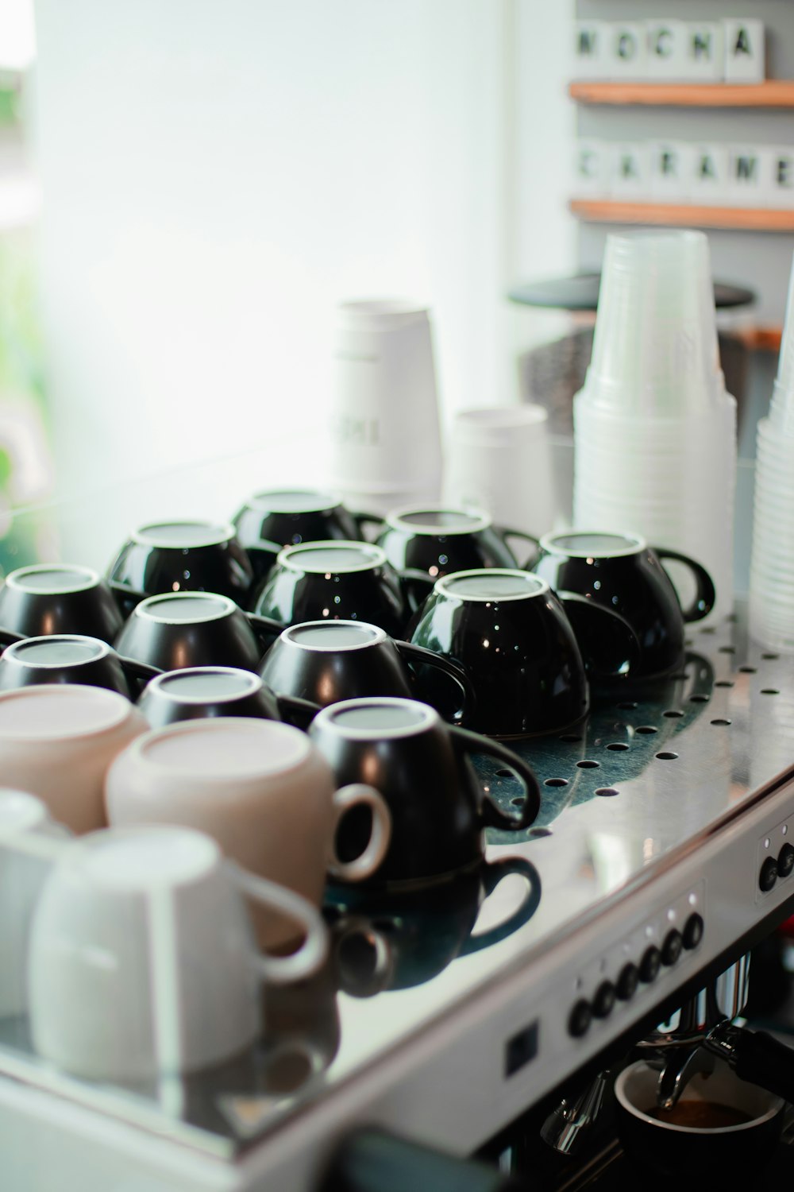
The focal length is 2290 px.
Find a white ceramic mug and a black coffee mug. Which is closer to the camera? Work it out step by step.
White ceramic mug: at (152, 953), depth ≈ 86.9 cm
Black coffee mug: at (418, 784), depth ≈ 101.2 cm
Compare the depths: 86.9 < 101.2
Answer: white ceramic mug
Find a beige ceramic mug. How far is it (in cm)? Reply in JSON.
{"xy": [249, 803], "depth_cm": 94.5}
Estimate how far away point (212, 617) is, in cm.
116.8
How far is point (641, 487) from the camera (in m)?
1.42
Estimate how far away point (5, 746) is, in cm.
98.1
